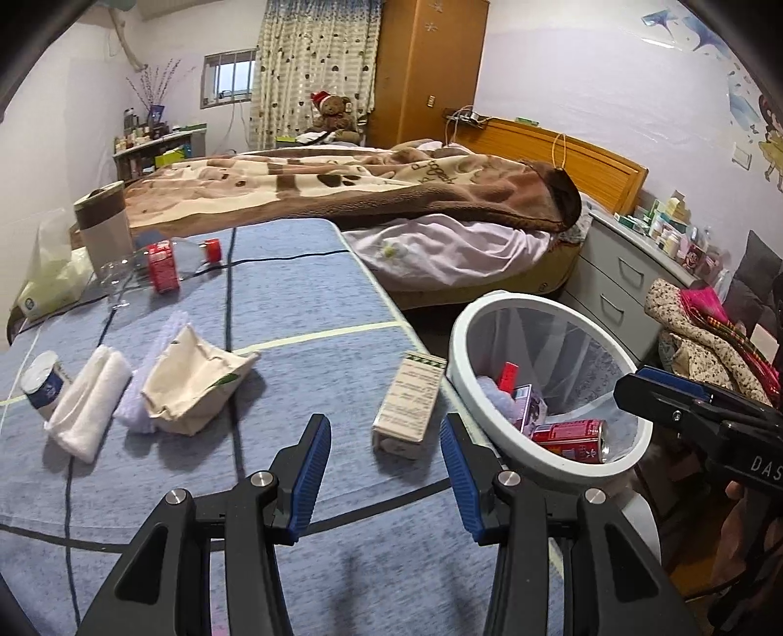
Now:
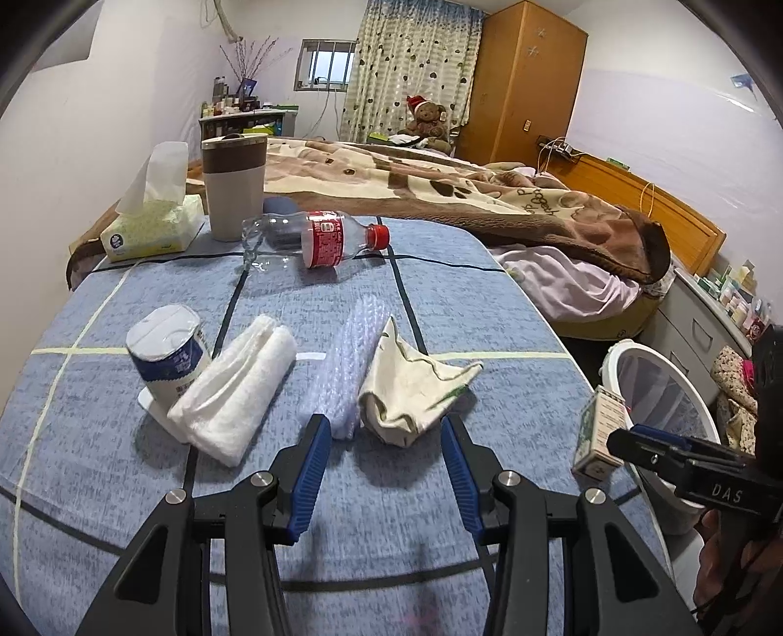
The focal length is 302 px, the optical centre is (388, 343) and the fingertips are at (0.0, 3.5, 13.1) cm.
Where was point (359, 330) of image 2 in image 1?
[159, 343]
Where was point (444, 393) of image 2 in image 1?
[212, 384]
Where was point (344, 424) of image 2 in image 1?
[139, 421]
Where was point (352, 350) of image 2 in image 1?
[152, 360]
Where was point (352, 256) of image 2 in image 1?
[193, 274]
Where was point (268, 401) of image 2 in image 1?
[110, 411]
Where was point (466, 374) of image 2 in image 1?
[244, 363]
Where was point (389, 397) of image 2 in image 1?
[173, 394]
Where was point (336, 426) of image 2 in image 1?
[132, 423]
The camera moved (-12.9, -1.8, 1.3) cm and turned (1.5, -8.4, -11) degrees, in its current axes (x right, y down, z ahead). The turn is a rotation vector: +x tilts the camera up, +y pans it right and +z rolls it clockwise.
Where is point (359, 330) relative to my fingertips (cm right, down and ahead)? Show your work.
Same point in image 1: (159, 343)
Lens distortion: too large to triangulate
Estimated depth ≈ 20.1 cm
Right of the camera = (x - centre x) × depth / focal length = (359 - 388) × 20.1 / 302 = -1.9 cm
Down from the camera = (y - centre y) × depth / focal length = (330 - 343) × 20.1 / 302 = -0.9 cm
Offset = (right, down, depth) - fingertips = (-1.9, -0.9, 20.1) - (0.0, 3.5, 13.1) = (-1.9, -4.4, 7.0) cm
Between the fingers? no
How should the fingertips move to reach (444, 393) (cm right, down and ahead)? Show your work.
Same point in image 1: (212, 384)
Lens distortion: too large to triangulate
Estimated depth ≈ 17.9 cm
Right of the camera = (x - centre x) × depth / focal length = (444 - 388) × 17.9 / 302 = 3.3 cm
Down from the camera = (y - centre y) × depth / focal length = (393 - 343) × 17.9 / 302 = 3.0 cm
Offset = (right, down, depth) - fingertips = (3.3, 3.0, 17.9) - (0.0, 3.5, 13.1) = (3.3, -0.5, 4.8) cm
Between the fingers? no
